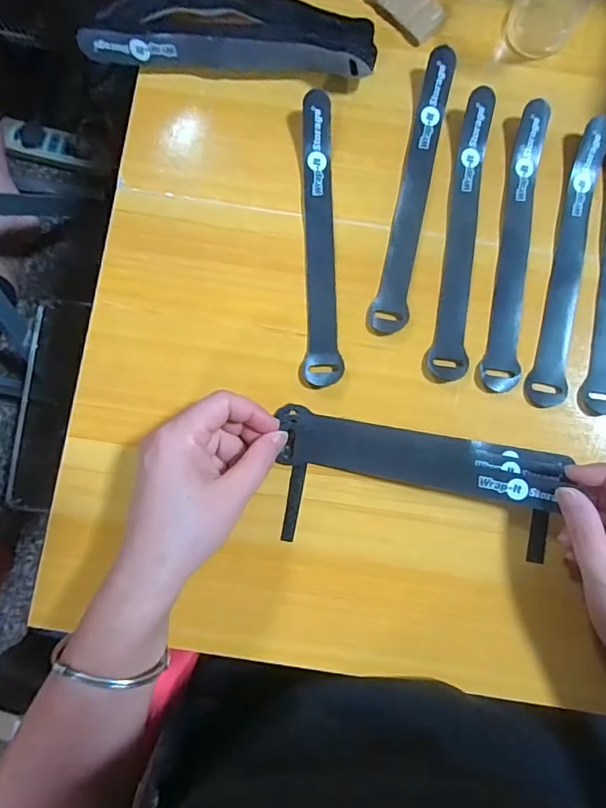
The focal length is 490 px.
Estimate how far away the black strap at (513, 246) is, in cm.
34.4
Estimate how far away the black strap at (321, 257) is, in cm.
34.2
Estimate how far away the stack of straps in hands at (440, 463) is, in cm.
32.1
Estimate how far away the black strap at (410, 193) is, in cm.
34.7
